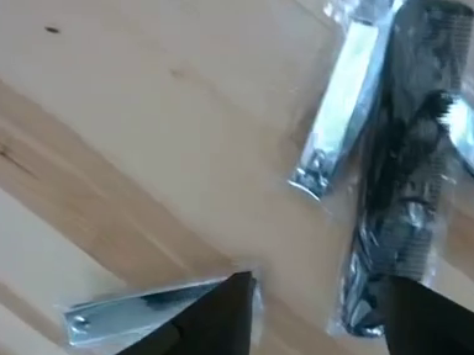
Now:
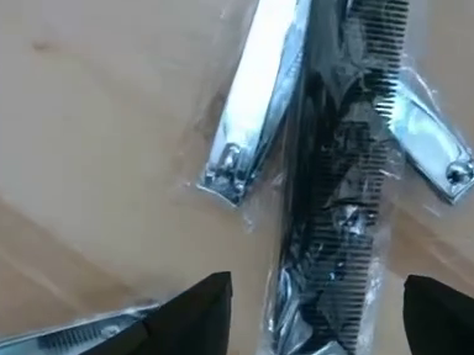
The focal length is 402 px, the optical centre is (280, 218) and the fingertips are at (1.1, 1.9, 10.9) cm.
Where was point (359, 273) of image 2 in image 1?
[418, 260]
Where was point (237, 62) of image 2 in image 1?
[325, 87]
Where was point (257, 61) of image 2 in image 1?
[342, 85]
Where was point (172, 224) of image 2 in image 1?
[267, 211]
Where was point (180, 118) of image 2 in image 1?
[278, 129]
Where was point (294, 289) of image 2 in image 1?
[362, 269]
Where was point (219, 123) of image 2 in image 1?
[308, 135]
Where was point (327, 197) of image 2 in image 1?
[394, 195]
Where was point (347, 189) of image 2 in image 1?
[411, 189]
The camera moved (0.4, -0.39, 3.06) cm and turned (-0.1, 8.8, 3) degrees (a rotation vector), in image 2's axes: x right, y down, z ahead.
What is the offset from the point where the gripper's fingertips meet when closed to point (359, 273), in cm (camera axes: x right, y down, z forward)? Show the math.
Same point in image 1: (418, 260)
Lens distortion: small
Without the rotation = (418, 260) rotated by (0.1, -8.8, -3) degrees = (354, 252)
Shift in y = 252 - 273 = -21 px
Pixels from centre = 252 - 218 = 34 px
Depth = (focal length * move down - pixels from centre * move ahead) / shift = (402 * (-0.39) - 34 * 3.06) / (-21) = (-156.78 - 104.04) / (-21) = -260.82 / (-21) = 12.4 cm
Right of the camera = (x - centre x) * depth / focal length = (359 - 280) * 12.4 / 402 = 2.4 cm
Down from the camera = (y - centre y) * depth / focal length = (273 - 218) * 12.4 / 402 = 1.7 cm
From the fingertips = (right, down, depth) - fingertips = (2.4, 1.7, 12.4) - (1.1, 1.9, 10.9) = (1.3, -0.2, 1.5) cm
If I closed now, would that point be between the fingertips? maybe
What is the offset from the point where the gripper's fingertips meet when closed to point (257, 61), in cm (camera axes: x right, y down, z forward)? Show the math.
Same point in image 1: (342, 85)
Lens distortion: small
Without the rotation = (342, 85) rotated by (0.1, -8.8, -3) degrees = (273, 84)
Shift in y = 84 - 61 = 23 px
Pixels from centre = 84 - 218 = -134 px
Depth = (focal length * move down - pixels from centre * move ahead) / shift = (402 * (-0.39) - (-134) * 3.06) / 23 = (-156.78 - (-410.04)) / 23 = 253.26 / 23 = 11.0 cm
Right of the camera = (x - centre x) * depth / focal length = (257 - 280) * 11.0 / 402 = -0.6 cm
Down from the camera = (y - centre y) * depth / focal length = (61 - 218) * 11.0 / 402 = -4.3 cm
From the fingertips = (right, down, depth) - fingertips = (-0.6, -4.3, 11.0) - (1.1, 1.9, 10.9) = (-1.7, -6.2, 0.1) cm
If I closed now, would that point be between the fingertips? no
